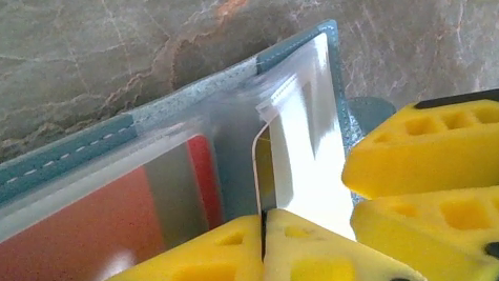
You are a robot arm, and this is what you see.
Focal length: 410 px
| the red card at (61, 259) depth value | 3.5 inches. |
| the red card at (61, 259) side-to-side offset | Left 1.8 inches. |
